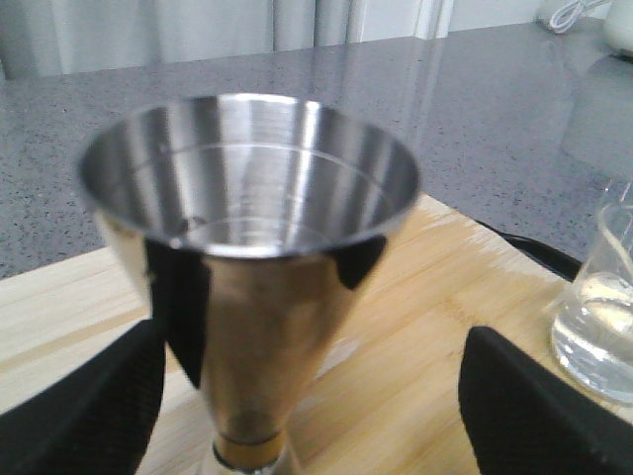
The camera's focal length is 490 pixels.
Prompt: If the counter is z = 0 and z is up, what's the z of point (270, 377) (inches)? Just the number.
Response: 3.9

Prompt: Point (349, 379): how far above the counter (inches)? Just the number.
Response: 0.7

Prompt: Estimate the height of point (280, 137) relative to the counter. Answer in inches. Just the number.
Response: 4.9

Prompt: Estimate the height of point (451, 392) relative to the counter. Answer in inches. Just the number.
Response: 0.7

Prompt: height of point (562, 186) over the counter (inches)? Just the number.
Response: 0.0

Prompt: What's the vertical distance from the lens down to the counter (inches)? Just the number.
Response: 6.5

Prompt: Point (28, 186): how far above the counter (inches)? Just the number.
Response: 0.0

